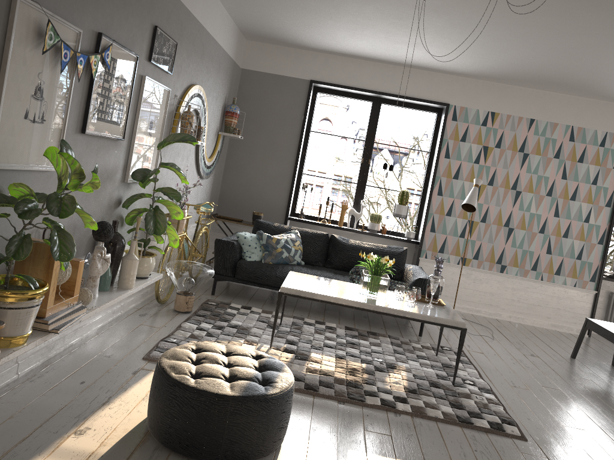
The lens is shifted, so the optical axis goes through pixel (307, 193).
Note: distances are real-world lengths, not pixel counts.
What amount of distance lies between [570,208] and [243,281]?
4.33 metres

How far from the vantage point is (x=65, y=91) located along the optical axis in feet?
9.43

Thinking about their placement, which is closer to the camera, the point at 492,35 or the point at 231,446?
the point at 231,446

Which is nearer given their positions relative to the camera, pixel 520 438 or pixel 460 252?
pixel 520 438

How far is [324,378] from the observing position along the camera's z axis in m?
3.67

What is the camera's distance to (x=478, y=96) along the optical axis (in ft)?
22.5

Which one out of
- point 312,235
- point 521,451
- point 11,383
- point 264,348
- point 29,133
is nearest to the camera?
point 29,133

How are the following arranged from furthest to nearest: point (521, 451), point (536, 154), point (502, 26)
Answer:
point (536, 154)
point (502, 26)
point (521, 451)

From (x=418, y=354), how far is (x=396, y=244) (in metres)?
2.69

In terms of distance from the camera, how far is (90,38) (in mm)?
3085

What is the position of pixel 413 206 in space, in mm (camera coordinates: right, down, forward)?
(7534, 932, 37552)

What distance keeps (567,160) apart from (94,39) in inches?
232

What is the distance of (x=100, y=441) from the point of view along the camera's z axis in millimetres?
2469

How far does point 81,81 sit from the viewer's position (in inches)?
121

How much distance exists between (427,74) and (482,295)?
9.72 feet

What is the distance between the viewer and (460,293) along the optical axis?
6916 mm

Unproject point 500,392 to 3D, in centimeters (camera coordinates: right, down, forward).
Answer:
(150, 154, 412)

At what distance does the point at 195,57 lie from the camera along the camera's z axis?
505 cm

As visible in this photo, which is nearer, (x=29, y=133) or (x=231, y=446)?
(x=231, y=446)

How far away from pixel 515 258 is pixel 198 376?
536 centimetres

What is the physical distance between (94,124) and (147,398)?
5.43ft

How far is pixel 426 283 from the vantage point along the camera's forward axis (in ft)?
17.4

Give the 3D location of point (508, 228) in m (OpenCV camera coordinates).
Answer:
(2.60, 0.45, 6.86)
